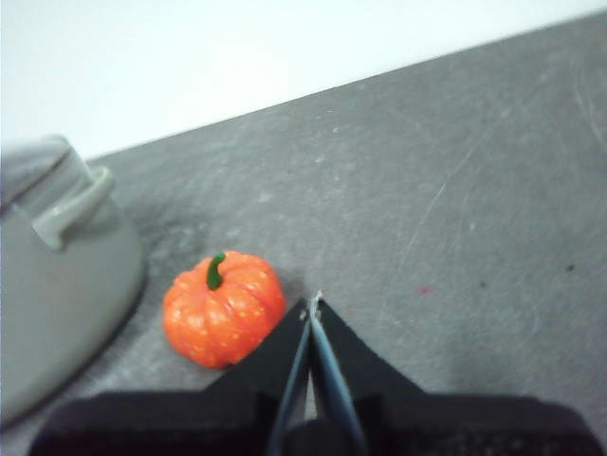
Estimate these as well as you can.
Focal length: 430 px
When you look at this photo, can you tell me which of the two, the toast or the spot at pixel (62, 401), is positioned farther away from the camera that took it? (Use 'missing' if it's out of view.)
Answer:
missing
Locate the pumpkin and estimate the distance from the camera (centimetres). (Use 'missing' if it's out of view.)
Answer:
(223, 310), 27 cm
